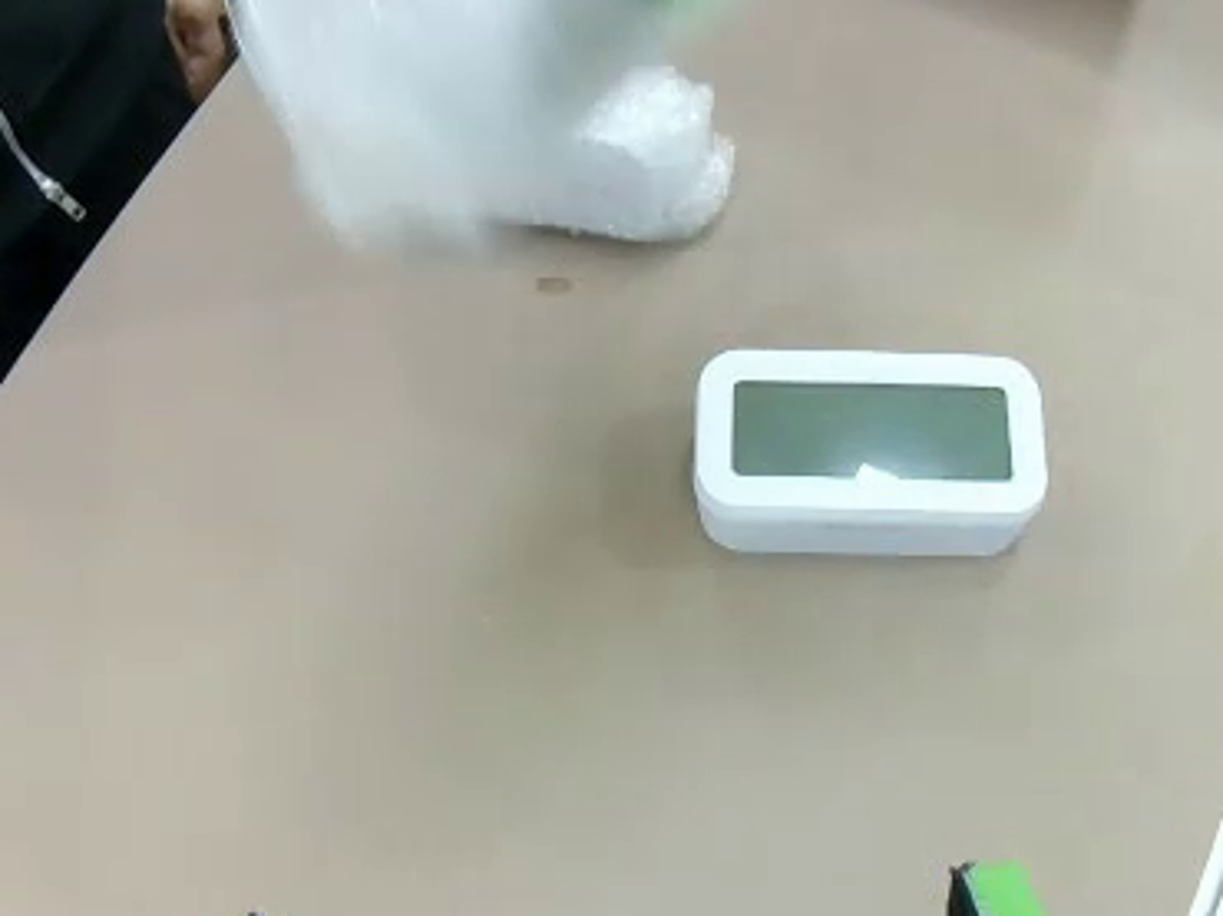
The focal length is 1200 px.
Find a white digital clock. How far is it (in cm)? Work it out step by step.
Pixel: (890, 454)
Opposite edges: (695, 453), (1042, 453)
Size in the image = 1042 - 695 = 347 px
Physical size ≈ 13.6 cm
Distance from the camera = focal length × physical size / size in the image = 1200 × 13.6 / 347 = 47.0 cm
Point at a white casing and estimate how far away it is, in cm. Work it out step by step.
Pixel: (874, 517)
Opposite edges: (695, 453), (1042, 453)
Size in the image = 1042 - 695 = 347 px
Physical size ≈ 13.6 cm
Distance from the camera = focal length × physical size / size in the image = 1200 × 13.6 / 347 = 47.0 cm
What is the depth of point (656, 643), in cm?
47.8
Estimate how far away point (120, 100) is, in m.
0.66
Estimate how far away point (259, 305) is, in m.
0.56
